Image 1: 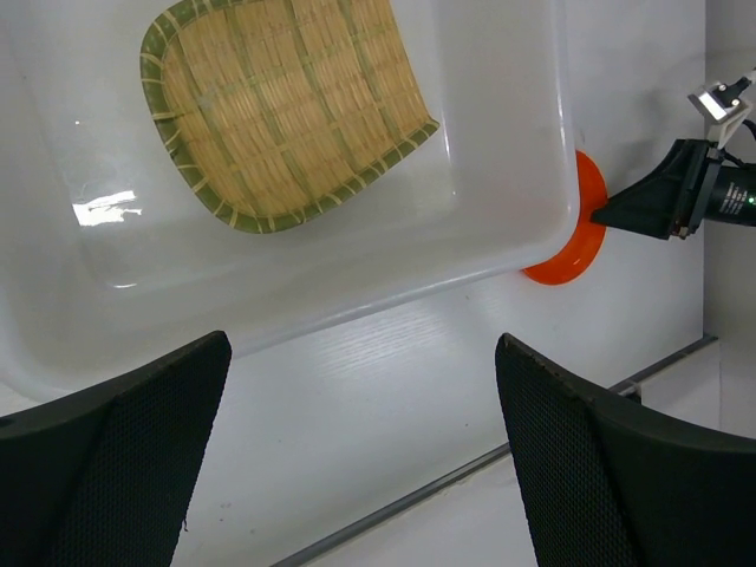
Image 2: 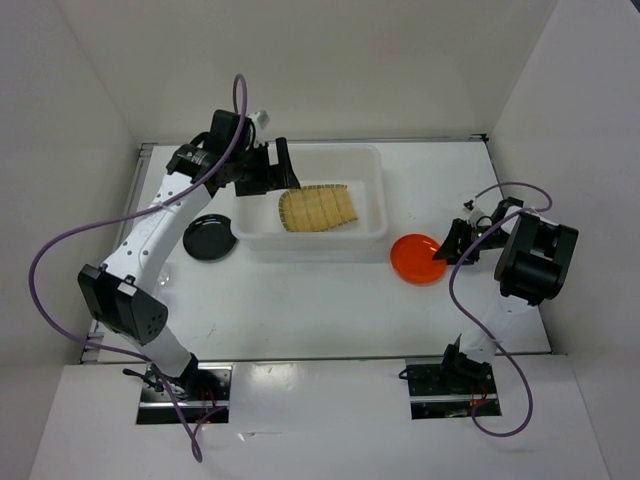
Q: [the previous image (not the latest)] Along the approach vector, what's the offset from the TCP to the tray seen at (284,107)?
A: 25.9 cm
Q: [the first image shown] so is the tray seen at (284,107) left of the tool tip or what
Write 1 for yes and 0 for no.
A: 1
